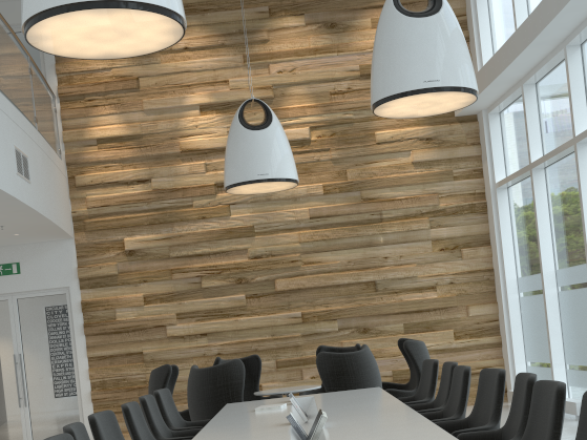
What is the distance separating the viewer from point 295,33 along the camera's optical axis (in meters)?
14.3

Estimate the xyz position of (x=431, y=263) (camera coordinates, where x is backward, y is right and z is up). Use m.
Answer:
(-13.79, 2.04, -0.64)

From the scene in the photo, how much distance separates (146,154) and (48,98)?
5.12 ft

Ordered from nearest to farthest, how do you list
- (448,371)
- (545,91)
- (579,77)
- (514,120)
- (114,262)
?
(448,371), (579,77), (545,91), (514,120), (114,262)

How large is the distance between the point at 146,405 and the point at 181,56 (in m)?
7.90

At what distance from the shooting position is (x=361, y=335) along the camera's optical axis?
540 inches

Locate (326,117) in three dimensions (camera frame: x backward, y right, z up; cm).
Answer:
(-1408, 49, 151)

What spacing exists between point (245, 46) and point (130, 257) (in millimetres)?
3561

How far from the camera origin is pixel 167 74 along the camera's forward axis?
46.8ft

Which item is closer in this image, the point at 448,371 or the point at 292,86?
the point at 448,371

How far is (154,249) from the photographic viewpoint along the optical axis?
45.9 feet

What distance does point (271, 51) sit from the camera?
1420 centimetres

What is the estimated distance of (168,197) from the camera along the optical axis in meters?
14.0

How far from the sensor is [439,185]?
45.6ft

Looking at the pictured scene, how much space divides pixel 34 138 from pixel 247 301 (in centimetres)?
397

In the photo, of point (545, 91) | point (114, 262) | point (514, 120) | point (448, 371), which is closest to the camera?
point (448, 371)

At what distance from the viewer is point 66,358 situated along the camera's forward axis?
14.0 metres

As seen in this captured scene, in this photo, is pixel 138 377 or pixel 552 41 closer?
pixel 552 41

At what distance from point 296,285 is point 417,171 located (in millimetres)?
2459

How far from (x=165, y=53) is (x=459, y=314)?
230 inches

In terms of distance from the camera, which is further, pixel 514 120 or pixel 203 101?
pixel 203 101

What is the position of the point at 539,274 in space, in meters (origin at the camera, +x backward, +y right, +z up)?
(-12.47, 3.32, -0.73)

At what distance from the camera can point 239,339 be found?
1376cm
